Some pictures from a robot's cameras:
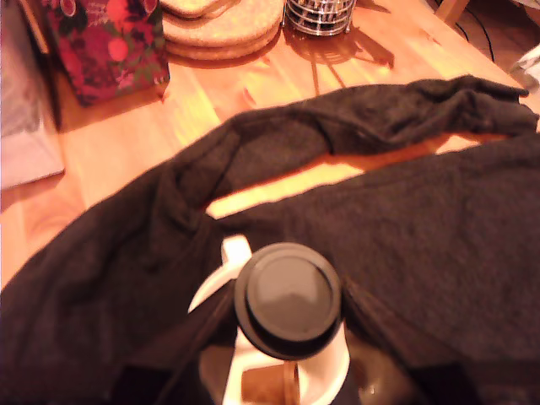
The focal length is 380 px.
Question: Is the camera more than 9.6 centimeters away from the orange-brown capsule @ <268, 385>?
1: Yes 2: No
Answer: 1: Yes

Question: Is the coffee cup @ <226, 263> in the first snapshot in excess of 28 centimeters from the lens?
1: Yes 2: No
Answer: 2: No

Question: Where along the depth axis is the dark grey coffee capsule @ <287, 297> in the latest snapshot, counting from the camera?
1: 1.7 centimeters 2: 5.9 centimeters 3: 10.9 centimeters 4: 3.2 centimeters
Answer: 3: 10.9 centimeters

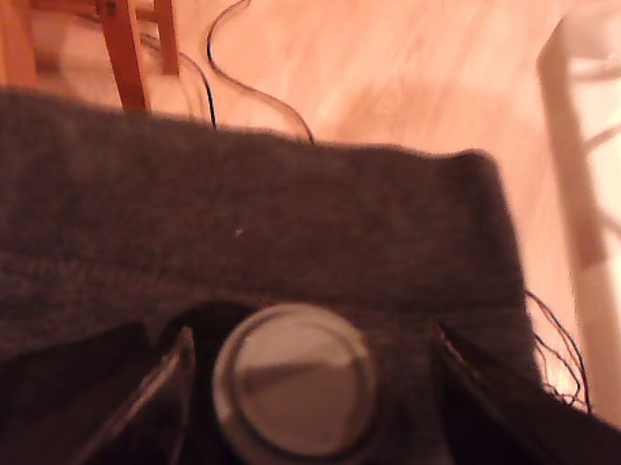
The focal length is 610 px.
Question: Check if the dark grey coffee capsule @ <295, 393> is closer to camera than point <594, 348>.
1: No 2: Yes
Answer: 2: Yes

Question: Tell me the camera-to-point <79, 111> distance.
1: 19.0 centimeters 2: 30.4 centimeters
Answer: 1: 19.0 centimeters

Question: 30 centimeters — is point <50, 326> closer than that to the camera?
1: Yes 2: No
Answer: 1: Yes

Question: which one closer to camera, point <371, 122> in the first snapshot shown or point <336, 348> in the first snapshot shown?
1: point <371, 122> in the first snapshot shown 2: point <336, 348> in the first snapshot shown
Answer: 2: point <336, 348> in the first snapshot shown

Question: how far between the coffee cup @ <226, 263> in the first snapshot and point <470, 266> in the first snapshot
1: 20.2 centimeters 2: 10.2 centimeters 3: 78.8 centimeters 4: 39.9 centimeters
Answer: 1: 20.2 centimeters

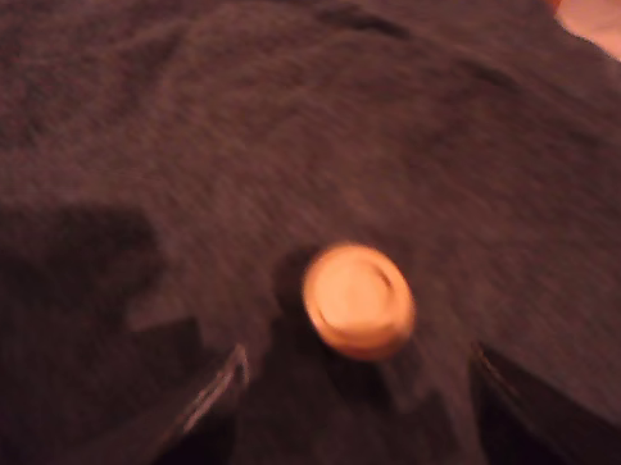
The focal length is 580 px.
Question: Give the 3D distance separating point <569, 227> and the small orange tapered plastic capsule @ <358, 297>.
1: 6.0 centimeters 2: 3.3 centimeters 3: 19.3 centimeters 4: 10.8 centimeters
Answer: 4: 10.8 centimeters

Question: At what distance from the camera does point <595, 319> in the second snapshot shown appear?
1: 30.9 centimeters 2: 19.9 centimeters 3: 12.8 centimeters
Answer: 2: 19.9 centimeters

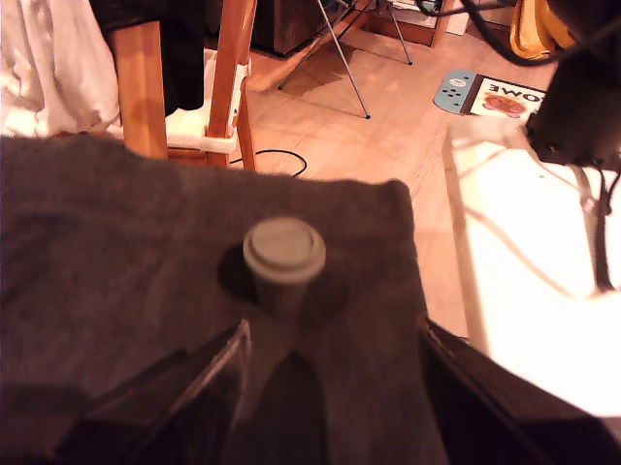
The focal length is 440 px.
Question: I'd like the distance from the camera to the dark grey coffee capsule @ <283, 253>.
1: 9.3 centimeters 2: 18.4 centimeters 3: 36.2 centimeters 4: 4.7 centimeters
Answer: 2: 18.4 centimeters

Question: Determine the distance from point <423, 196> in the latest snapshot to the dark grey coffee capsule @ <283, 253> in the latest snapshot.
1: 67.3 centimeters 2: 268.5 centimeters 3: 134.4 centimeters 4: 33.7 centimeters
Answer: 3: 134.4 centimeters

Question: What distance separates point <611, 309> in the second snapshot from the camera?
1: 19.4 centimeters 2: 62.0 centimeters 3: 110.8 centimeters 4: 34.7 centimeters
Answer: 1: 19.4 centimeters

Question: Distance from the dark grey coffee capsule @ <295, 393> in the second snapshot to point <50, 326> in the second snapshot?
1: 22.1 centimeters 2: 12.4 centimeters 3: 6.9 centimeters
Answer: 3: 6.9 centimeters

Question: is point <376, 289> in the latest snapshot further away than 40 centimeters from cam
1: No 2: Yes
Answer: 1: No

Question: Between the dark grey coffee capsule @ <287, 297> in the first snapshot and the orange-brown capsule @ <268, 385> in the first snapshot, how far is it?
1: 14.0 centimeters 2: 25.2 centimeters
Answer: 1: 14.0 centimeters

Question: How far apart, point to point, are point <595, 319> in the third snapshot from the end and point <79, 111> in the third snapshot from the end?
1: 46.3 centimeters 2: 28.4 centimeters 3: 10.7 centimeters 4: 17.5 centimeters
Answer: 4: 17.5 centimeters

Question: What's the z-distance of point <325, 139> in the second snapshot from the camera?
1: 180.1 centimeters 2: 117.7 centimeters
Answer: 2: 117.7 centimeters

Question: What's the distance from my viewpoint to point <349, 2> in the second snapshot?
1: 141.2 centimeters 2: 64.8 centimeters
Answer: 1: 141.2 centimeters

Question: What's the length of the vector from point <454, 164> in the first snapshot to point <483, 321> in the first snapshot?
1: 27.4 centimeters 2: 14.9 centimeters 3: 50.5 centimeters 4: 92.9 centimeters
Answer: 2: 14.9 centimeters

